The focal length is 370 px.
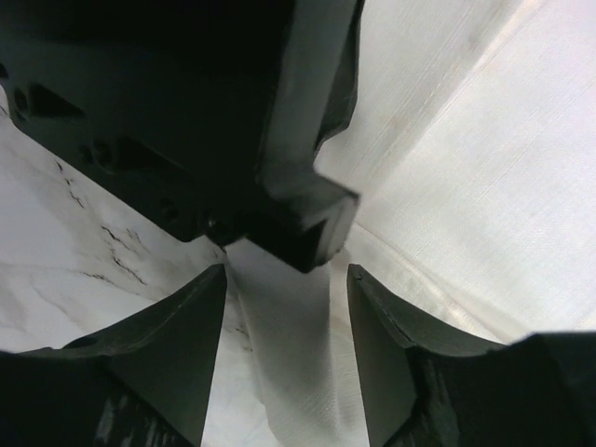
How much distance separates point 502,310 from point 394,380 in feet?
0.422

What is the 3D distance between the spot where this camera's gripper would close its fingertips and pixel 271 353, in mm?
36

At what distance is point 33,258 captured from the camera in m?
0.147

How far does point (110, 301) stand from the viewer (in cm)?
15.7

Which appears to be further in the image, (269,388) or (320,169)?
(269,388)

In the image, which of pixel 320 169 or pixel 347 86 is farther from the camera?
pixel 320 169

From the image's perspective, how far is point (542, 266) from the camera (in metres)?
0.172

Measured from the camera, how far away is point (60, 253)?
0.148m

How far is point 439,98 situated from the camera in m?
0.141

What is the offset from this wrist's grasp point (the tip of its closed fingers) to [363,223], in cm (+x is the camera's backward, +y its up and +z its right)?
(-0.7, 2.1, 3.3)

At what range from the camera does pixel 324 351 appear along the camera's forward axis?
0.154 m

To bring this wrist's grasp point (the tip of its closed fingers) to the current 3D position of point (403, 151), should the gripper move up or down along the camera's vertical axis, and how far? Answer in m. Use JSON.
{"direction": "up", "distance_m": 0.049}

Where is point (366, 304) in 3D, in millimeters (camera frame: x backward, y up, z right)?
(-108, -24, 19)

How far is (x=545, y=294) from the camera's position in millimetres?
178

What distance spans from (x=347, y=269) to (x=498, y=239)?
0.071m

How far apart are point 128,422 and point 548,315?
0.641 feet

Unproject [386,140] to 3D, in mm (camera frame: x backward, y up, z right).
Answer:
(-145, 34, 34)

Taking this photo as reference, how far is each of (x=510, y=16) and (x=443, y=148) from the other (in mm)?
52

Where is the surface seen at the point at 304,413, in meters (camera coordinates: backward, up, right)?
(-0.166, -0.086, 0.002)

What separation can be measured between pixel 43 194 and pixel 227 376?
0.369 feet

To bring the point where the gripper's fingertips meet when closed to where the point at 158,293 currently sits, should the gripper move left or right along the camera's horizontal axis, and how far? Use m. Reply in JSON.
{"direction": "left", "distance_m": 0.055}

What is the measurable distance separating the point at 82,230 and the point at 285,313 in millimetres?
88

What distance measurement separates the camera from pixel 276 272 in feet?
0.467

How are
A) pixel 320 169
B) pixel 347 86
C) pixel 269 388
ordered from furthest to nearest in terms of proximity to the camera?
pixel 269 388 → pixel 320 169 → pixel 347 86

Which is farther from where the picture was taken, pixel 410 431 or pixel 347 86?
pixel 347 86

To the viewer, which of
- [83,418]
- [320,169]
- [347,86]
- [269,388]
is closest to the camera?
[83,418]

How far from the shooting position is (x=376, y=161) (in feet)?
0.483
